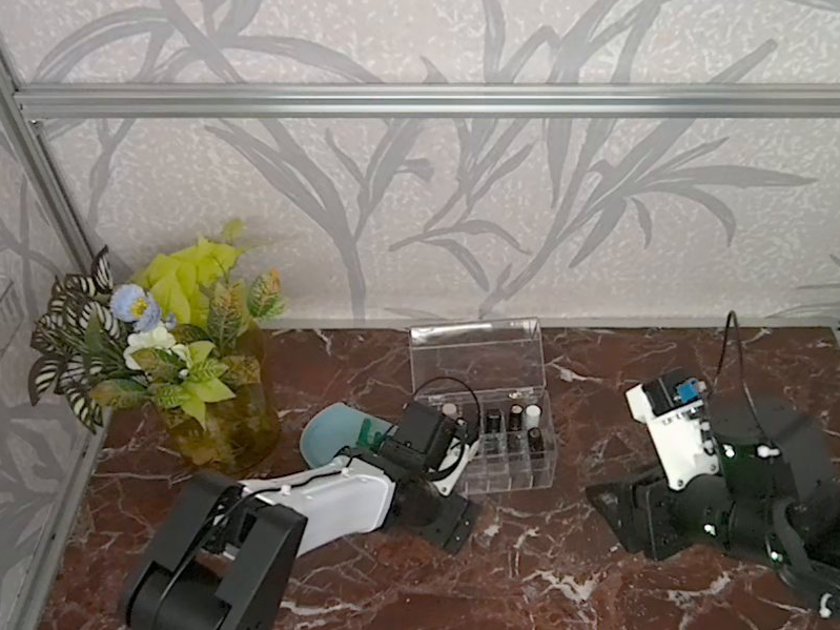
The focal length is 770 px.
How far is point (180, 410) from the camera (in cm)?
89.4
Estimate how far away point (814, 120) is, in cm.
101.4
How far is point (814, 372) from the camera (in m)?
1.178
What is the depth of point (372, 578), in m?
0.957
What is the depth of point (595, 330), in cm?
122.4
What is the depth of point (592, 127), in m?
1.022
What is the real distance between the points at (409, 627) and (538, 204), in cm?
60.8
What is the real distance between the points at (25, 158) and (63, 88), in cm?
11.0
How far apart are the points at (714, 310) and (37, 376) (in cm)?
99.0
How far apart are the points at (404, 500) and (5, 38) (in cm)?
72.4
